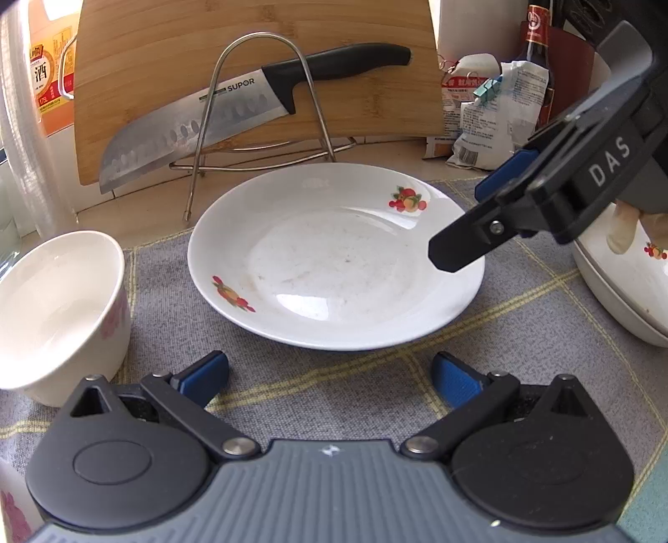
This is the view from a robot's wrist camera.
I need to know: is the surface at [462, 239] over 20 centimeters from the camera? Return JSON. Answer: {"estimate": false}
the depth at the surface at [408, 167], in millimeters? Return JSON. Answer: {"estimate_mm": 331}
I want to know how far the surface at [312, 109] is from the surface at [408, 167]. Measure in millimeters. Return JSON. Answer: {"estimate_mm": 141}
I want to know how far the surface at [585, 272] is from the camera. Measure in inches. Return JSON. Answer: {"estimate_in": 7.0}
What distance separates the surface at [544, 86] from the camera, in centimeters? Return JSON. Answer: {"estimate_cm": 26.0}
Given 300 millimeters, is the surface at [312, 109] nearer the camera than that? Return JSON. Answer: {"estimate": true}
